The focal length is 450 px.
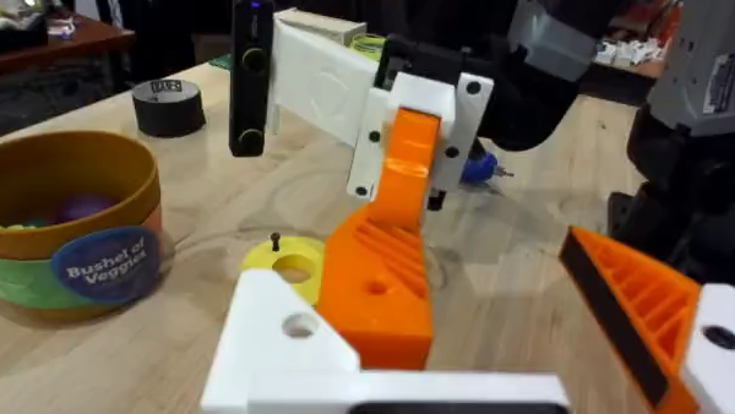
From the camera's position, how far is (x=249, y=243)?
43.1 cm

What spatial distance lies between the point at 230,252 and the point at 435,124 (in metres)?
0.277

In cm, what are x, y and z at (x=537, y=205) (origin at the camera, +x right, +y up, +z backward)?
(20.3, 0.2, -54.0)

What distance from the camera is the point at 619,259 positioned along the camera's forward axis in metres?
0.185

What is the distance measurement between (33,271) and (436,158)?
0.270m

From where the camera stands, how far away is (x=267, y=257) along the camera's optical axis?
39.2 cm

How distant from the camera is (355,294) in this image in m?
0.158

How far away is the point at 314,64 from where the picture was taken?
1.005 feet

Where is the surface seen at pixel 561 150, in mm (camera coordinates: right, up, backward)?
(289, 85, -675)

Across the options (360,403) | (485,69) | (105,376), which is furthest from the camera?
(105,376)

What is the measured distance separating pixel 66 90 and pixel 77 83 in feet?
0.403

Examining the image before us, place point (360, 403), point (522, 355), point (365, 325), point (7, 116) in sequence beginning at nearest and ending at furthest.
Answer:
1. point (360, 403)
2. point (365, 325)
3. point (522, 355)
4. point (7, 116)

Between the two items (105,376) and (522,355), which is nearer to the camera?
(105,376)

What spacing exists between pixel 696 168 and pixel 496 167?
9.54 inches

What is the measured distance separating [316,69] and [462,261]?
23.8 cm

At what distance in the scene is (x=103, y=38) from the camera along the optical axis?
127.2 cm

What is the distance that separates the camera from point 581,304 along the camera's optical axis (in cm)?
40.7

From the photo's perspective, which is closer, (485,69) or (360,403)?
(360,403)

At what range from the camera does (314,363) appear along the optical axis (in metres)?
0.119

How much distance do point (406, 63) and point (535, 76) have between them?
0.402 feet

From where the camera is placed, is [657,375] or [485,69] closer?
[657,375]

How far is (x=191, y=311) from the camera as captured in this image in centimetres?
35.5

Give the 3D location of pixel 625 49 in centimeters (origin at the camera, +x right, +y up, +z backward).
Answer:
(93.8, 57.2, -166.0)
